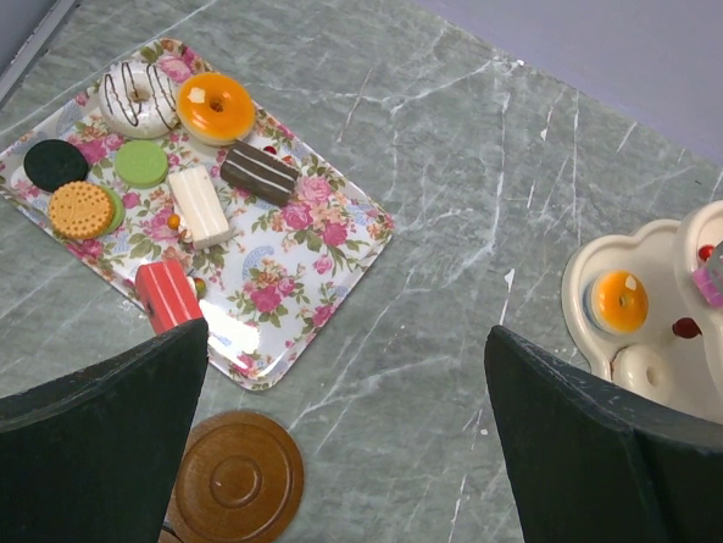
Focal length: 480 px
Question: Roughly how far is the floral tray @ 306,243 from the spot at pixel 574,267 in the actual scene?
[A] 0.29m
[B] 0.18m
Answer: [A] 0.29m

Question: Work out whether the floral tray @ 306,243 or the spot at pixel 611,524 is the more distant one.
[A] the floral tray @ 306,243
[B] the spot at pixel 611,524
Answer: [A] the floral tray @ 306,243

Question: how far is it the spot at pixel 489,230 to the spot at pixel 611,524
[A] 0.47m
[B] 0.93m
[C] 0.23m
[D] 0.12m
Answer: [A] 0.47m

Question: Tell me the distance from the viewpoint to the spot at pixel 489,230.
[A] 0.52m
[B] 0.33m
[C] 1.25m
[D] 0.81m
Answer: [A] 0.52m

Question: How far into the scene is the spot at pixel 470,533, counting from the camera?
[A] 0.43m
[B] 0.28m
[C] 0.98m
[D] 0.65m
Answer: [A] 0.43m

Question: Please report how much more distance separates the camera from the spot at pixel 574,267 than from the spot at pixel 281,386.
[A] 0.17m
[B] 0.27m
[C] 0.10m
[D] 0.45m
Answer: [C] 0.10m

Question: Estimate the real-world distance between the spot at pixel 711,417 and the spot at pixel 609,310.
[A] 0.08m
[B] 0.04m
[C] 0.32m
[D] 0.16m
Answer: [D] 0.16m

